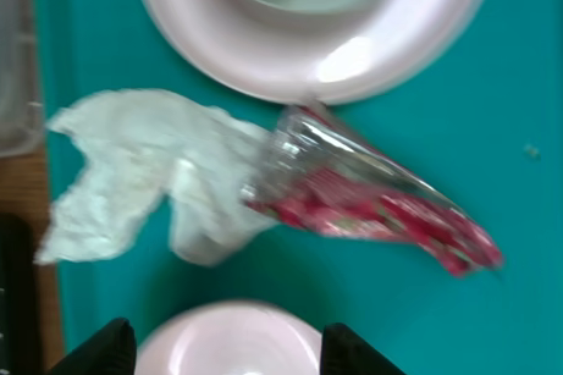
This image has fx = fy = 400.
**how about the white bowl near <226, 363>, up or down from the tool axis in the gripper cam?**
Down.

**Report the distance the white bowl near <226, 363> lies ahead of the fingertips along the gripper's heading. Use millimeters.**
98 millimeters.

